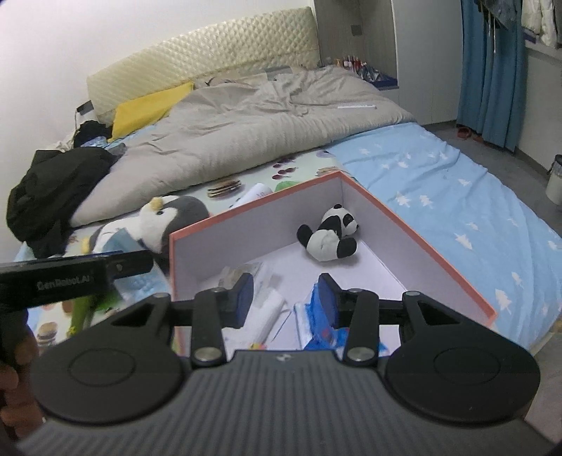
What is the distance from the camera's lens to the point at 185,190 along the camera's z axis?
70.3cm

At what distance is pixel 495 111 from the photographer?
1439mm

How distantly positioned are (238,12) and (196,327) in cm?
211.4

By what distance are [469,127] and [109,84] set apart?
3.007m

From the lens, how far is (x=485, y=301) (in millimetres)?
197

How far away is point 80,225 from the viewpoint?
0.678 meters

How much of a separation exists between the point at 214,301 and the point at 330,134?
0.737m

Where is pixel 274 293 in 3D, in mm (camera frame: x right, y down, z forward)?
(-17, 121, 393)

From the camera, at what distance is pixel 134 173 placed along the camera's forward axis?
2.462ft

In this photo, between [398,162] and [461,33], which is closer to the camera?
[398,162]

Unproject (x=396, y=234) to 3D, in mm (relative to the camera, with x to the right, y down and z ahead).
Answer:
(153, 26, 337)

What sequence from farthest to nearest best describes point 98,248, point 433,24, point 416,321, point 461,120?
point 461,120 > point 433,24 > point 98,248 > point 416,321

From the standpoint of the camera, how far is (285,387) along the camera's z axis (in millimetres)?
45

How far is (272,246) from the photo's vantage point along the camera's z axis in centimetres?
47.6

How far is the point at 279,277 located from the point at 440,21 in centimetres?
214.6

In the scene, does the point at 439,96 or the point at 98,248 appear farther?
the point at 439,96

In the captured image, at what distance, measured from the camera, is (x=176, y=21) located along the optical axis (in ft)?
4.610

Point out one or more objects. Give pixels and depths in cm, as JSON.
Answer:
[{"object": "blue-and-white packet", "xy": [318, 325], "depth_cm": 26.6}]
